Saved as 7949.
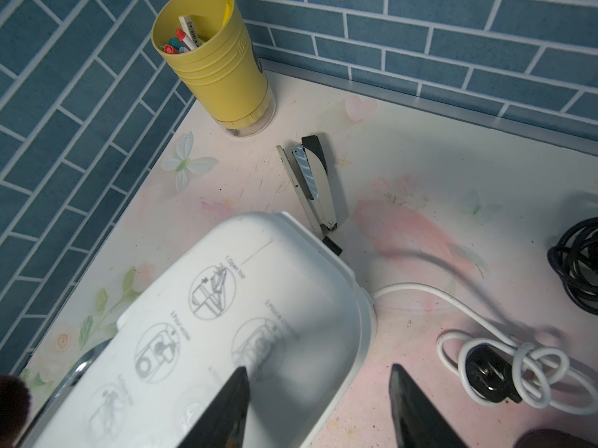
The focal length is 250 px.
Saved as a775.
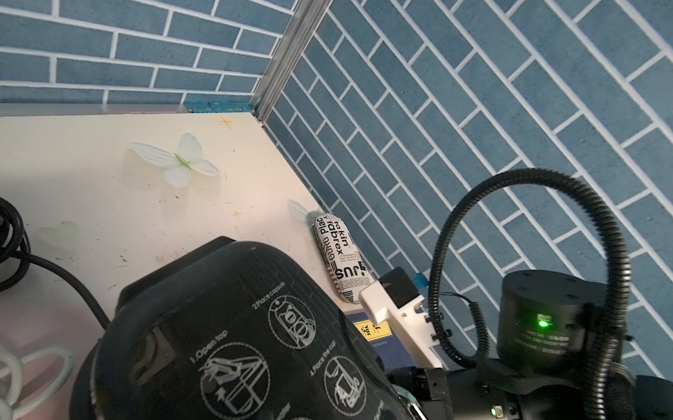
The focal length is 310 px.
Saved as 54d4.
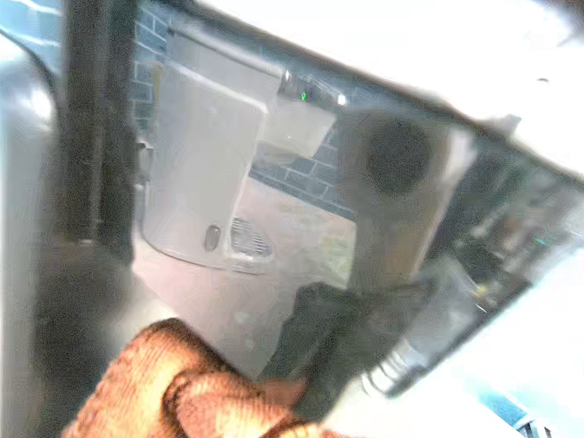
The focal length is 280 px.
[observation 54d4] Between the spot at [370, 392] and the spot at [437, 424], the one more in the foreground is the spot at [370, 392].
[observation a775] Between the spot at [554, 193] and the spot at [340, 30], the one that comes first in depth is the spot at [554, 193].
